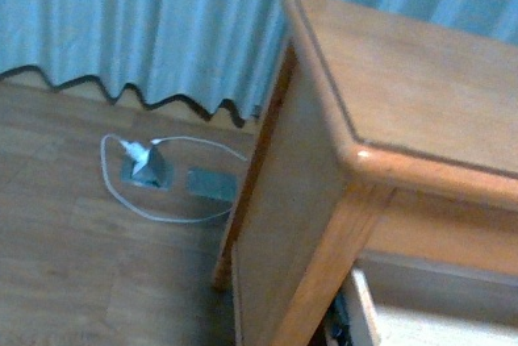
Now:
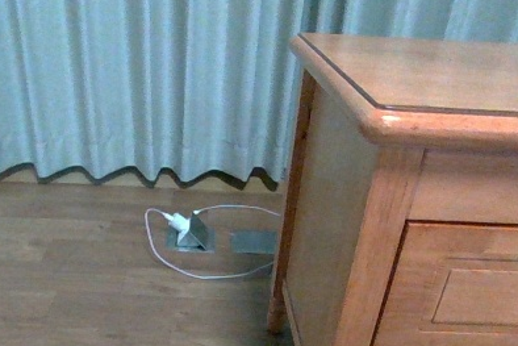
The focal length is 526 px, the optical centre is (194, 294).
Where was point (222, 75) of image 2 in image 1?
out of view
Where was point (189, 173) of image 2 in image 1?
[156, 94]
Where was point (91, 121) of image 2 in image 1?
[53, 20]
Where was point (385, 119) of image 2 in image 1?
[361, 155]
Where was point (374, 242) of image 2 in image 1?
[326, 263]
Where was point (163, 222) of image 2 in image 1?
[120, 150]
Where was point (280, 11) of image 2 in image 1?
out of view
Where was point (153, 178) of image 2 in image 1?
[115, 94]
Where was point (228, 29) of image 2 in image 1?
out of view
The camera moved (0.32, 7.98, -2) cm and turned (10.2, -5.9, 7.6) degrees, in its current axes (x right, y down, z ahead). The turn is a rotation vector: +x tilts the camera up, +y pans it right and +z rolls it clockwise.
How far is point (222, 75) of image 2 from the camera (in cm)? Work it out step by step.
Match in image 1: out of view, so can't triangulate
Depth ≈ 140.3 cm
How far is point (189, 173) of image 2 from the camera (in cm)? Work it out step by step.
Match in image 1: (156, 94)
Lens distortion: small
With the camera's turn undone = (156, 94) rotated by (-10.2, 5.9, -7.6) degrees = (192, 199)
Disparity in y = 199 − 173 = 26 px
Pixels from centre = 199 − 294 = -95 px
Depth = (focal length × move down − pixels from centre × move ahead) ÷ disparity = (526 × 7.98 − (-95) × (-2)) ÷ 26 = (4197.48 − 190) ÷ 26 = 4007.48 ÷ 26 = 154.1 cm
